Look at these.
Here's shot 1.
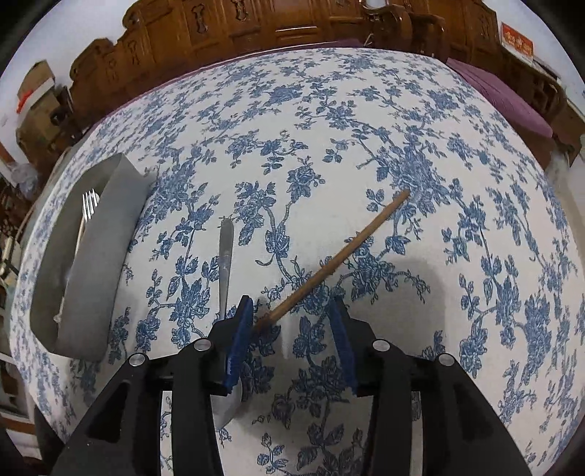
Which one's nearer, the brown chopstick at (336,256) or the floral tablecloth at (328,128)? the brown chopstick
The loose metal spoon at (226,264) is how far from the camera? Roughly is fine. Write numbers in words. one hundred fifty-three millimetres
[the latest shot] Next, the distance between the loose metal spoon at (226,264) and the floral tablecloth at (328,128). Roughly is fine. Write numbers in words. one hundred sixty-five millimetres
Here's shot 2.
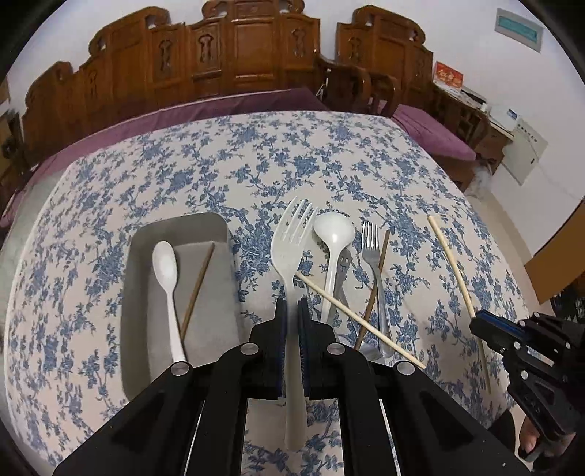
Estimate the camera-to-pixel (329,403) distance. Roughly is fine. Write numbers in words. one hundred eighty-seven millimetres
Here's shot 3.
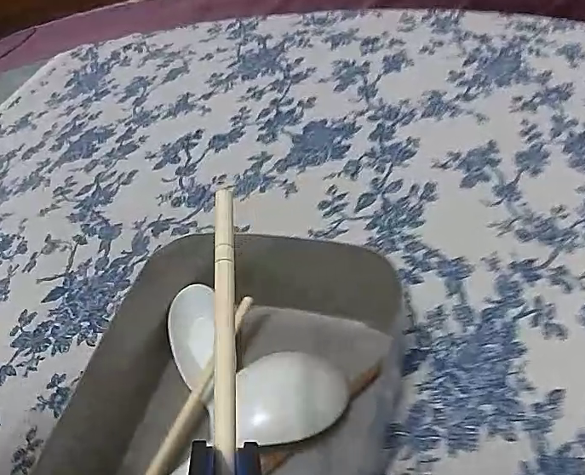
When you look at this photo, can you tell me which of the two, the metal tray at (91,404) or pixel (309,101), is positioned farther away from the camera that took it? pixel (309,101)
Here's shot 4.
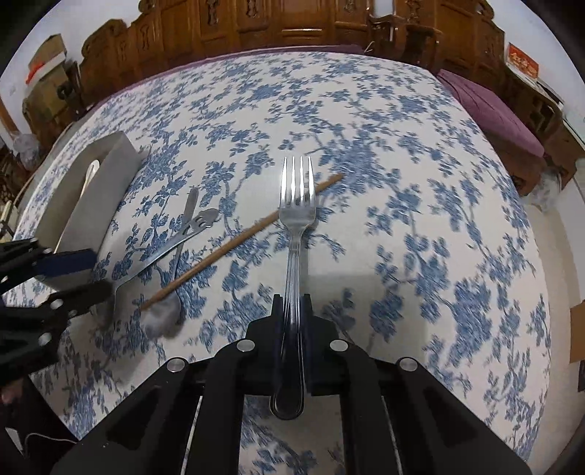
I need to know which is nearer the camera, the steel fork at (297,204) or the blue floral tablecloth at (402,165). the steel fork
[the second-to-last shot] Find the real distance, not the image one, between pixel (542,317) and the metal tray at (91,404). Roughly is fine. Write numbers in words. two hundred twenty millimetres
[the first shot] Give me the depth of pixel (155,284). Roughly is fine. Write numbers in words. one hundred fifty-six millimetres
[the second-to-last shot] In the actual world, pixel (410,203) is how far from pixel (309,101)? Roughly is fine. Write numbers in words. one hundred fifty-eight millimetres
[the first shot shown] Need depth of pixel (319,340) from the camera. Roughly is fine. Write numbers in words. one hundred twenty-one millimetres
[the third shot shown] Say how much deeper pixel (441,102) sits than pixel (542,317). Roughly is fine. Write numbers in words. one hundred fifty-four millimetres
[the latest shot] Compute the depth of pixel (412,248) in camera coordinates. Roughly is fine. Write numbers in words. one hundred fifty-nine millimetres
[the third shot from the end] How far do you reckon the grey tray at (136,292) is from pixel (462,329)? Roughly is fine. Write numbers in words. four hundred twenty millimetres
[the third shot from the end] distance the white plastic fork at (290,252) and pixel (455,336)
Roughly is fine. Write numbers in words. two hundred fifty-five millimetres
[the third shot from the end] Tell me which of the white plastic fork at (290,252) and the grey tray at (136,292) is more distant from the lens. the grey tray
